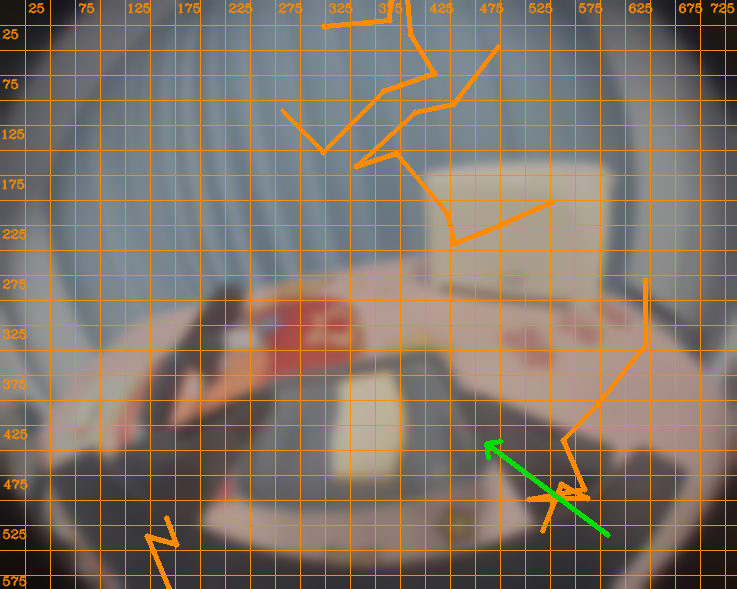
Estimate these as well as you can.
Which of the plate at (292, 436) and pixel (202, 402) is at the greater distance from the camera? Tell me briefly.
Pixel (202, 402) is more distant.
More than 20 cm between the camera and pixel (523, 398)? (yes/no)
No.
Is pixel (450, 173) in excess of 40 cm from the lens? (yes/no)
No.
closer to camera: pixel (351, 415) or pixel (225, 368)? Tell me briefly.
Pixel (351, 415) is in front.
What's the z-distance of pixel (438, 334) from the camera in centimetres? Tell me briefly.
Around 19.5 cm.
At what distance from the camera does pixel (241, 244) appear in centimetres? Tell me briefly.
It's about 86.7 cm away.
